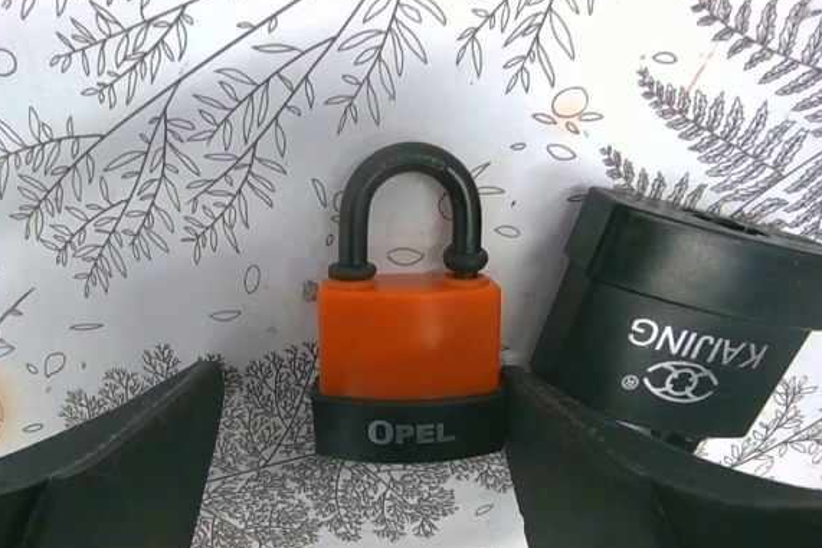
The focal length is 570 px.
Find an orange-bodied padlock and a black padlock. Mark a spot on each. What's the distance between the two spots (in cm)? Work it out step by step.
Orange-bodied padlock: pixel (408, 383), depth ≈ 12.8 cm
Black padlock: pixel (685, 309), depth ≈ 11.6 cm
Gap in the image plane ≈ 5.9 cm
Depth gap = 12.8 − 11.6 = 1.2 cm
Distance = √(gap in the image plane² + depth gap²) = √(5.9² + 1.2²) = 6.0 cm
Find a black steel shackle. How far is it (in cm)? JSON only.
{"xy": [465, 256], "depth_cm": 13.0}
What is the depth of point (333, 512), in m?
0.17
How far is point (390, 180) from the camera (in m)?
0.13
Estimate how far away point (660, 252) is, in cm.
11.2
